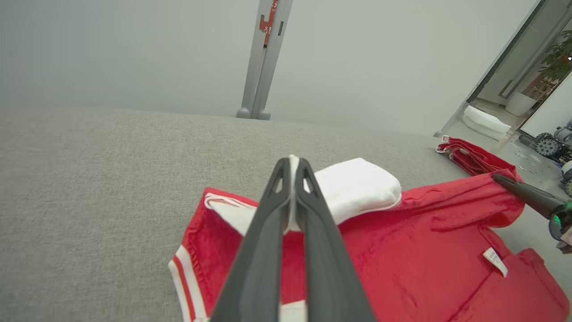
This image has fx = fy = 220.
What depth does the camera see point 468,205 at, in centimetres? 29.2cm
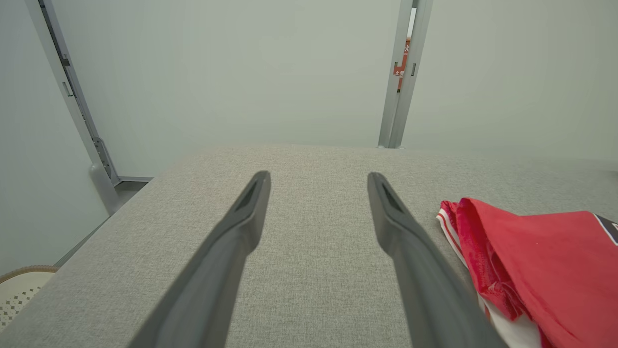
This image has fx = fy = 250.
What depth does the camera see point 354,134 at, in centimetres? 79.7cm
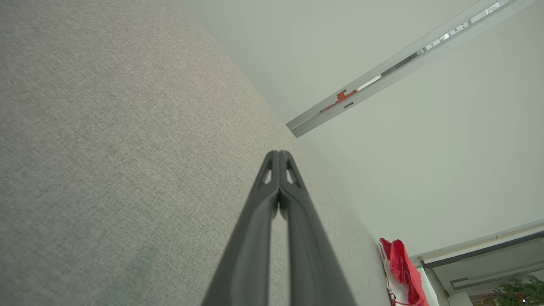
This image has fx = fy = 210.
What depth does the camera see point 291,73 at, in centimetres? 70.9cm
